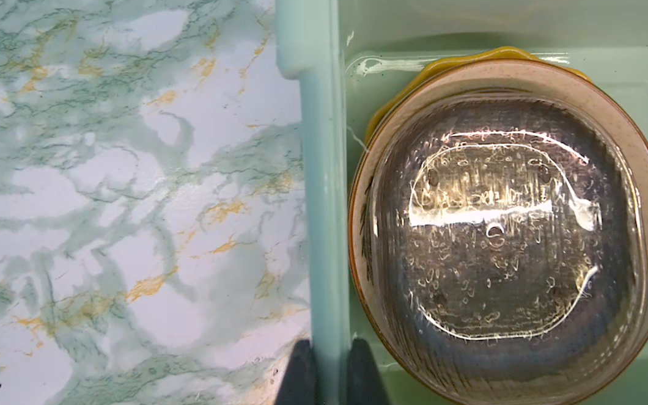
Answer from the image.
Along the camera's viewing axis, the point at <600, 40> is 26 cm out.
The camera is separated from the point at <303, 344> by 10 cm.
The additional distance from the camera to the point at <74, 290>, beyond the point at <301, 29>, is 20 cm.
The point at <67, 7> sits 27 cm from the camera.
